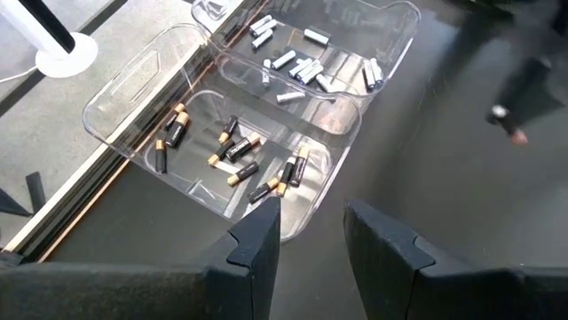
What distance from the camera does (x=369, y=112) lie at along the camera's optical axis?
1.371ft

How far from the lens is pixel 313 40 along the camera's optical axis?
47.1cm

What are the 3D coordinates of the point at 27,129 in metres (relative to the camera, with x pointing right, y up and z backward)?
(-1.296, 0.165, -1.420)

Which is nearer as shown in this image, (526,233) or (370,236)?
(370,236)

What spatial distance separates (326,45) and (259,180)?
254 mm

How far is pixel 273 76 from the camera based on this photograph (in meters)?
0.438

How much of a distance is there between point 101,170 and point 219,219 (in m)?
0.166

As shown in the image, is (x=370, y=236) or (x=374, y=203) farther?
(x=374, y=203)

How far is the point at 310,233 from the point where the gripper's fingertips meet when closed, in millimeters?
250

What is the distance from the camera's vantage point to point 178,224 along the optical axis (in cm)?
35.2

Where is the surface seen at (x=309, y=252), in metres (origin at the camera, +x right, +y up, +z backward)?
(0.027, -0.107, -0.340)

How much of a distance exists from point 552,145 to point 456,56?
187 mm

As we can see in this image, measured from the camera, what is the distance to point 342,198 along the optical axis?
0.366 metres

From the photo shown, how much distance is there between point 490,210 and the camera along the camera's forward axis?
36.1 centimetres

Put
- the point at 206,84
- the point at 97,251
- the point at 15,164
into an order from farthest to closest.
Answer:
the point at 15,164
the point at 206,84
the point at 97,251

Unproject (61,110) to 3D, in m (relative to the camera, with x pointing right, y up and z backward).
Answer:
(-1.153, 0.265, -1.458)

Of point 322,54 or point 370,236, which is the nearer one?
point 370,236

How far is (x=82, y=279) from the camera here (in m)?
0.035

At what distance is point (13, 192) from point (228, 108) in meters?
1.443

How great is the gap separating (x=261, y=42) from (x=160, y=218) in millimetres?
306

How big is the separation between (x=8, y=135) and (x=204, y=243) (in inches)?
66.11

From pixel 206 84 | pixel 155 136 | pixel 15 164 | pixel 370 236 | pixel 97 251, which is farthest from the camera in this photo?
pixel 15 164

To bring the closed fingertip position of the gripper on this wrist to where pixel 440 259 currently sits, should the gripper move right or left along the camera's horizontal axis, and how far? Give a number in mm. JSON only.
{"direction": "right", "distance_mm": 23}

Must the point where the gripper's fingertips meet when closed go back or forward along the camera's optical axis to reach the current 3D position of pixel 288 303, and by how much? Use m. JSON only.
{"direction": "forward", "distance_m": 0.209}

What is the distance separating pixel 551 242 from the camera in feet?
1.131

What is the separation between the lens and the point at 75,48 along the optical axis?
1.615m

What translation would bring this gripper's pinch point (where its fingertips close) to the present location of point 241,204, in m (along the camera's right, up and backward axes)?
(-0.066, -0.033, -0.251)
